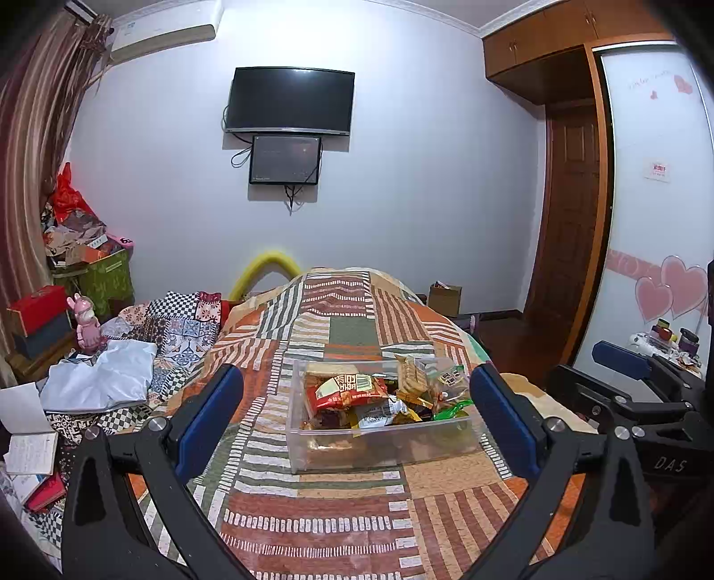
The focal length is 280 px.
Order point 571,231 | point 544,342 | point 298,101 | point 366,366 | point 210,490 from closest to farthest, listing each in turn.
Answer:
point 210,490
point 366,366
point 298,101
point 571,231
point 544,342

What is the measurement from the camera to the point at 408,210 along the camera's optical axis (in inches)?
68.27

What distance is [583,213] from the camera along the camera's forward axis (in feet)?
4.874

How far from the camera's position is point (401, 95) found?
57.63 inches

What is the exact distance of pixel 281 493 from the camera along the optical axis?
0.775ft

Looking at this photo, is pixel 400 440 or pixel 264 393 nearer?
pixel 400 440

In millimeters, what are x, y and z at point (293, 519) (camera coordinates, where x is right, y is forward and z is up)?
(-66, 202, -239)

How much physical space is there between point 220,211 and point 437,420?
1.589 m

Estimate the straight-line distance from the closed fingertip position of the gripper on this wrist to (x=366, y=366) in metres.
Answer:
0.293

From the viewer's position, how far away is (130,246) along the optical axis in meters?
1.288

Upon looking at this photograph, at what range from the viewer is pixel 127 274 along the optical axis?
1.284 meters

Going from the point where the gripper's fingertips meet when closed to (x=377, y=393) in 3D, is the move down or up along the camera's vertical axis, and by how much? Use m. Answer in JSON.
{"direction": "down", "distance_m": 0.082}

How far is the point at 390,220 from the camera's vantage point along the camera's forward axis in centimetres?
172.4

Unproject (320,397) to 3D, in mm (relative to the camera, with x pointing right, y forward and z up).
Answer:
(-42, 287, -122)

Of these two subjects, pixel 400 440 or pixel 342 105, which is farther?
pixel 342 105

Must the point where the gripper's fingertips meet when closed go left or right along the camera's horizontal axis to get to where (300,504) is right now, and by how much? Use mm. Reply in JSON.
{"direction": "left", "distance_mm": 62}

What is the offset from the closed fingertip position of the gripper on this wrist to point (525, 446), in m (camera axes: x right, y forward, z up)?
(0.051, -0.069, -0.013)

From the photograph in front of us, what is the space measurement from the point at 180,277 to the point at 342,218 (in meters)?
1.102

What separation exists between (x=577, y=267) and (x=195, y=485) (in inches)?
91.73

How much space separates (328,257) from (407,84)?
1.302 meters

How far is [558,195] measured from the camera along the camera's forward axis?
1.721 metres

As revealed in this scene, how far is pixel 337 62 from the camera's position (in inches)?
51.03

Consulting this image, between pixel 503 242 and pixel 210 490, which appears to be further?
pixel 503 242

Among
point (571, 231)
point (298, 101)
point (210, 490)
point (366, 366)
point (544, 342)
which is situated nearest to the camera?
point (210, 490)

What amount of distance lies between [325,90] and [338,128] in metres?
0.262

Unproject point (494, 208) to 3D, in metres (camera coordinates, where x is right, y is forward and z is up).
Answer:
(1.067, 1.892, 0.623)

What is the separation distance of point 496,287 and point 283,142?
1959mm
